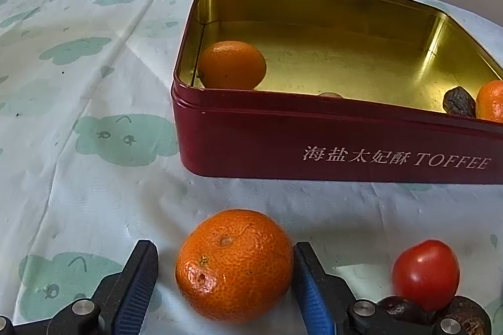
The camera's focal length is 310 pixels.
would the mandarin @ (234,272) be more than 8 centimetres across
nope
